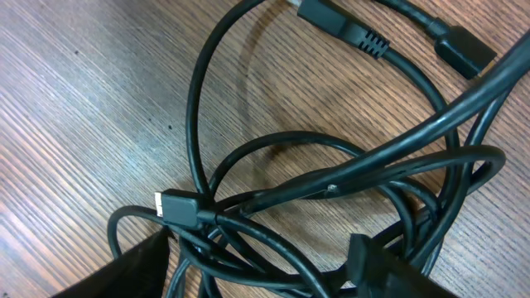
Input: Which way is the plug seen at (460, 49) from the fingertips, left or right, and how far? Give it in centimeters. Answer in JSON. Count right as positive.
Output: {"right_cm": 8.4}
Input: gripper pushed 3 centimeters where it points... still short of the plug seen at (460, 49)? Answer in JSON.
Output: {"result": true}
